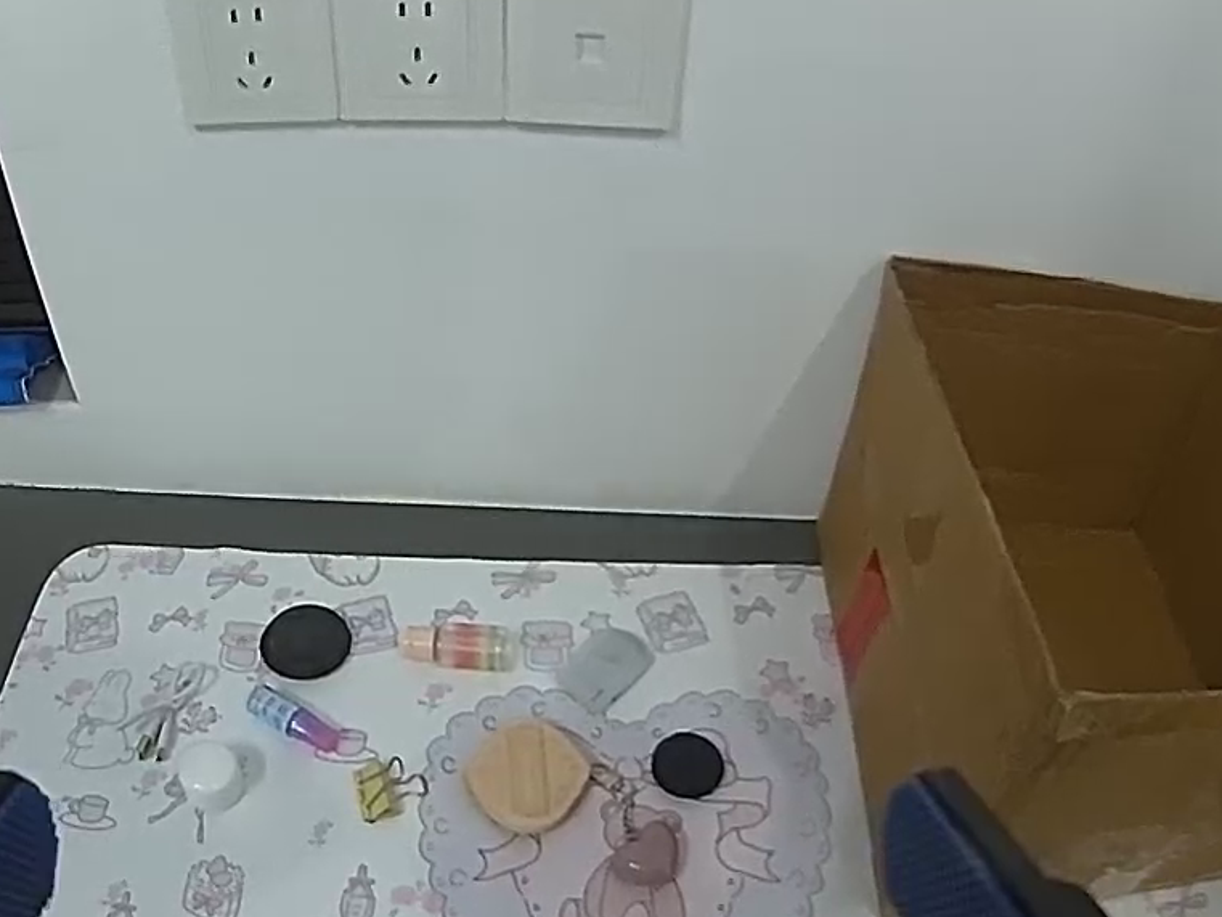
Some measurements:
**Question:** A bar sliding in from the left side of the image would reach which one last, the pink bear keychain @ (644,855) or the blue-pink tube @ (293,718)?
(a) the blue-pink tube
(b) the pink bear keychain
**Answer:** b

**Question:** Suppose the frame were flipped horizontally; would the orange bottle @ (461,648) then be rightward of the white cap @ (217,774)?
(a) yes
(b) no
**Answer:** b

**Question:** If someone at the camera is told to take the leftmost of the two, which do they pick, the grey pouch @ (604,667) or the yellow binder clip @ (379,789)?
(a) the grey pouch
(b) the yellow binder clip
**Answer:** b

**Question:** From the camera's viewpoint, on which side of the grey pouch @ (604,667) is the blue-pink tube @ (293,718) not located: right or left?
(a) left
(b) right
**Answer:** b

